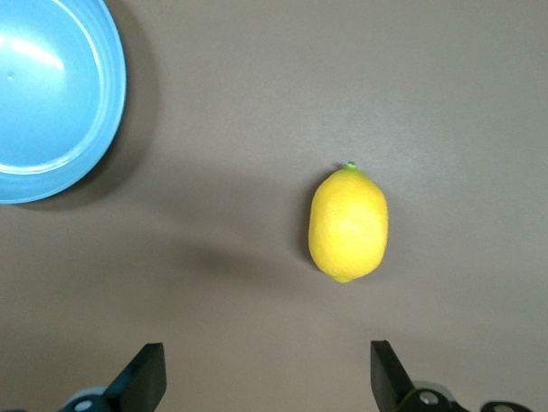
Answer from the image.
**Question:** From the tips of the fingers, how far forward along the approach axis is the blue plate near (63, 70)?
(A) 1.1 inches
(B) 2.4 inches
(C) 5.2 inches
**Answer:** C

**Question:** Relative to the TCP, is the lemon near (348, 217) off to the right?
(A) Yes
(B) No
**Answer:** A

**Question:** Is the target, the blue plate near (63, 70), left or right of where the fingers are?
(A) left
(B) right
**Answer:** A

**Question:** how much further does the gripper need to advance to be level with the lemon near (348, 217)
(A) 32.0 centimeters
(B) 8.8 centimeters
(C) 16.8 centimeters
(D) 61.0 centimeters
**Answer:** B

